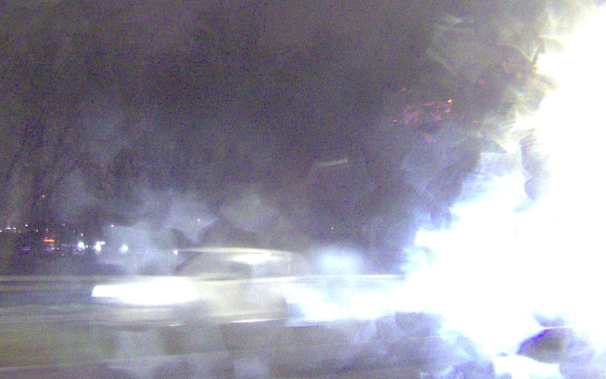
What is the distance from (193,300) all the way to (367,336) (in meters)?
6.21

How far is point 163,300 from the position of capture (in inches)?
430

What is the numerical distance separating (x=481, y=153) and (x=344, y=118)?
20.2 feet

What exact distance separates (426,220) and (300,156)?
847cm

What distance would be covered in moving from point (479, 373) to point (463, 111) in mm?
27668

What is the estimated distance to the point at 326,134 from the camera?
90.5ft

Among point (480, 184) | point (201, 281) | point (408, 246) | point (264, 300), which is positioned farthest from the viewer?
point (480, 184)

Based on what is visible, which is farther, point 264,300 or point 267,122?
point 267,122

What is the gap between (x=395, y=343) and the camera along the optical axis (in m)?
4.83

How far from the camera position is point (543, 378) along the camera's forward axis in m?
6.15

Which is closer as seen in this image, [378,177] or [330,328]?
[330,328]

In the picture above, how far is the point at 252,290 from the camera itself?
11.2m

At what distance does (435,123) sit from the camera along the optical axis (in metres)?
30.5

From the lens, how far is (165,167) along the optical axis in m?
38.8

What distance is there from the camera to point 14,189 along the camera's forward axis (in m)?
16.7

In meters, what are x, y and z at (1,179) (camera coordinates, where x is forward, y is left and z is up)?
(17.41, 8.20, 0.30)

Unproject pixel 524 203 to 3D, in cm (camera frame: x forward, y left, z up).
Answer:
(3236, -981, -70)

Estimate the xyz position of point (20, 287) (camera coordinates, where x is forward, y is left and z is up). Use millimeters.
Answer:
(15719, 6975, -2289)

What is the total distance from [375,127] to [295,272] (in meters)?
14.3

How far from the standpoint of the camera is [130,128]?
1924cm

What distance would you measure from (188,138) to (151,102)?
13.2 metres

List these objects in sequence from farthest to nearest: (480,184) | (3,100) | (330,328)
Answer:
(480,184), (3,100), (330,328)

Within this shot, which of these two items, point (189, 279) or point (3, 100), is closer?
point (189, 279)
